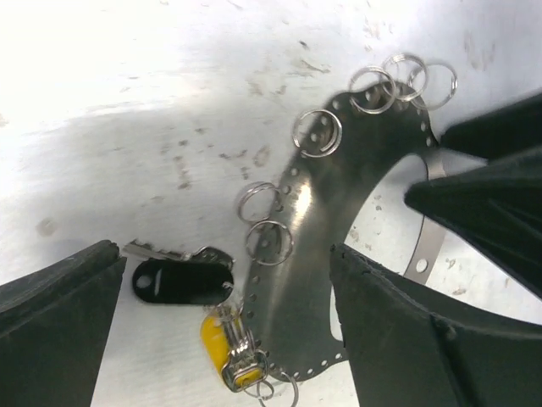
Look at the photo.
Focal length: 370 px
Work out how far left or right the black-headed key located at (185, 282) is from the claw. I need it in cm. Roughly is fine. Left: 2 cm.
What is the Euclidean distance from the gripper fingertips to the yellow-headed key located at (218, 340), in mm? 65 mm.
